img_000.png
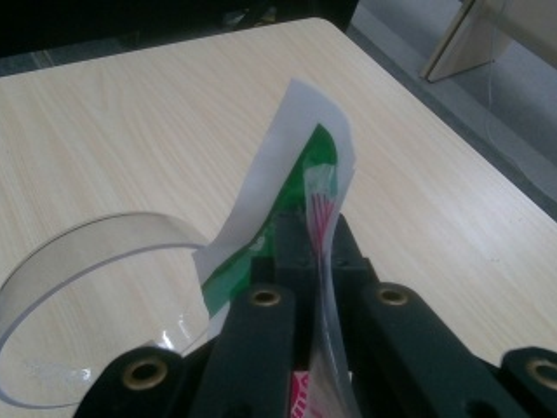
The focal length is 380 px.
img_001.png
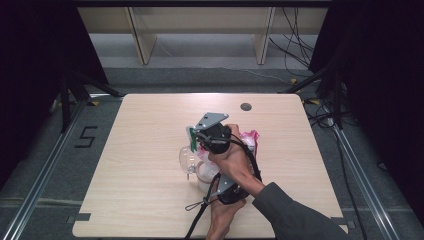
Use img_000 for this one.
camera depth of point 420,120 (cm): 46
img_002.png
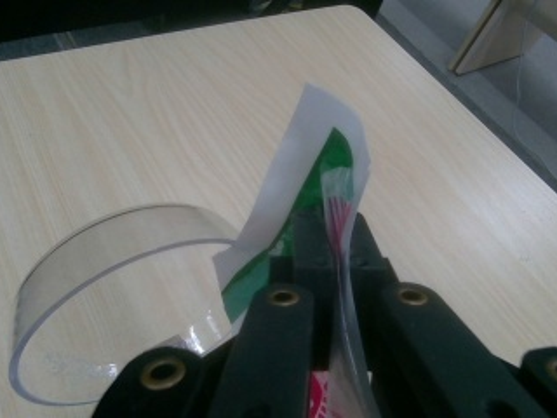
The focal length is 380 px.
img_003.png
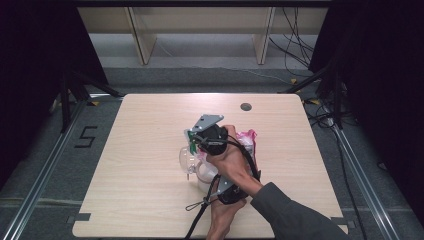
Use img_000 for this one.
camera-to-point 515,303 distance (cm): 34
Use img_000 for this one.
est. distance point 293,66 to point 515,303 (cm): 35
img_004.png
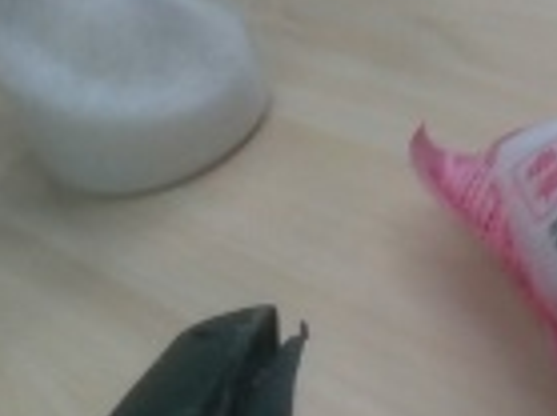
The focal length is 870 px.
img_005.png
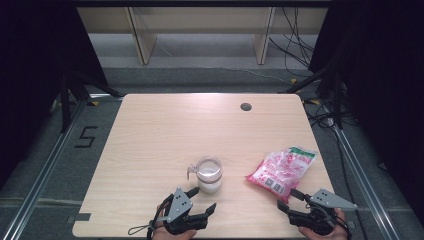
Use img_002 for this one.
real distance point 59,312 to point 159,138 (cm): 16
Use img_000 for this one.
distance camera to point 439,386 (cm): 5
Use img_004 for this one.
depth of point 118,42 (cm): 26
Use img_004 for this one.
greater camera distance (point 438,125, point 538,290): point 438,125
